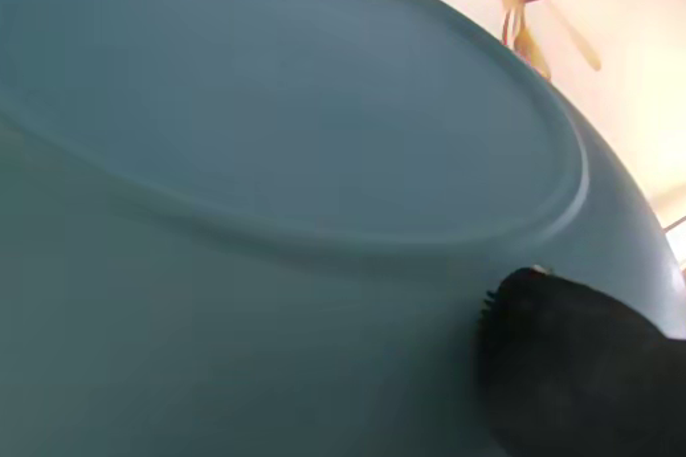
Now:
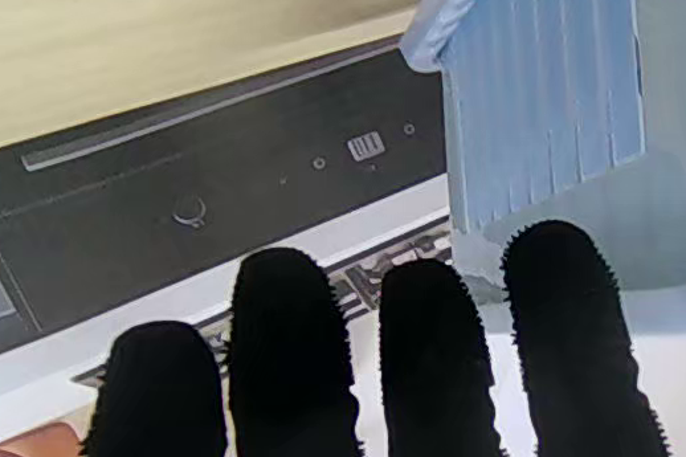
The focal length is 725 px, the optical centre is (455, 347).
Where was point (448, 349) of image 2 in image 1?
moved
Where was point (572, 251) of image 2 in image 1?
moved
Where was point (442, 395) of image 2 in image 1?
moved
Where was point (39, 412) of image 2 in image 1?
out of view
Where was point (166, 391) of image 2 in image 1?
moved
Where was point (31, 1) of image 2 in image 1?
out of view
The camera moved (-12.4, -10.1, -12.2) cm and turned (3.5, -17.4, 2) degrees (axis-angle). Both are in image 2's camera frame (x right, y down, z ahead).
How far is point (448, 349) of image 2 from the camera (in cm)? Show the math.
Same point in image 1: it moved, so can't triangulate
Depth by eye ~ 10.6 cm
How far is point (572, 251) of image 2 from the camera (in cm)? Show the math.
Same point in image 1: it moved, so can't triangulate
Depth by eye ~ 10.7 cm
